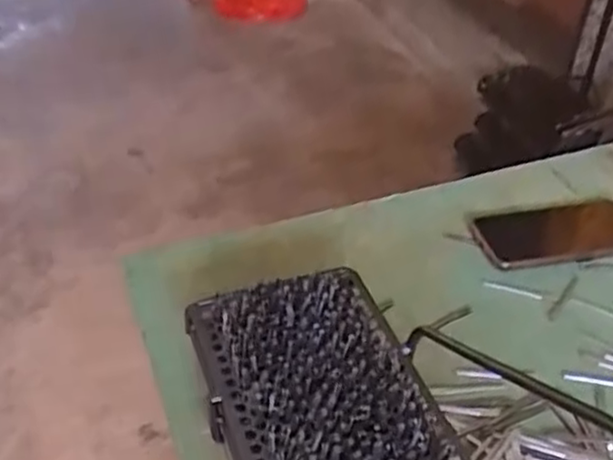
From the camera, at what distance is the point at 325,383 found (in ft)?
1.606

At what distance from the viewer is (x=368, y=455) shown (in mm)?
449

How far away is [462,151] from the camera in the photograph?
5.929ft

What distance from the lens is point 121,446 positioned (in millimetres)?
1231

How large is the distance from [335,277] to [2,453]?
3.053 ft

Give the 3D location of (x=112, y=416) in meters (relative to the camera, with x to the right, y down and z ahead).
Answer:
(-0.363, 0.350, 1.272)

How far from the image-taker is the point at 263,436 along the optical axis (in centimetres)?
47.1

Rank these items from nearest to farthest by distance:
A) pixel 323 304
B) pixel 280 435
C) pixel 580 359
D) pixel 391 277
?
pixel 280 435, pixel 323 304, pixel 580 359, pixel 391 277

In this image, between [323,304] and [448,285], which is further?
[448,285]

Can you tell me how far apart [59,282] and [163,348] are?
3.169 ft

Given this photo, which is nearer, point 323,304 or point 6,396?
point 323,304

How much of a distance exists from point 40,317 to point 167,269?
89.2 cm

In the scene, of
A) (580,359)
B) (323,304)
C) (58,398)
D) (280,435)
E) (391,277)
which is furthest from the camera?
(58,398)

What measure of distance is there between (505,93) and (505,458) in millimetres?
1276

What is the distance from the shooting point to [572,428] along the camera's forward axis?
1.852 ft

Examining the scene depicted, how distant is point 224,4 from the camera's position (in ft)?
7.988

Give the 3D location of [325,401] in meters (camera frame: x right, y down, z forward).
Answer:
(0.012, 0.118, 0.479)

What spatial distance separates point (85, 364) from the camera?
1352mm

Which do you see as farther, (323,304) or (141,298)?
(141,298)

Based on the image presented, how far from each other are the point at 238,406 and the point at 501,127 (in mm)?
1332

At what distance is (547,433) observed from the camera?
565mm

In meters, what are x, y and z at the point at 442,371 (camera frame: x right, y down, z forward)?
(0.113, 0.120, 0.599)

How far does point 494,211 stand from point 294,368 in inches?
13.58
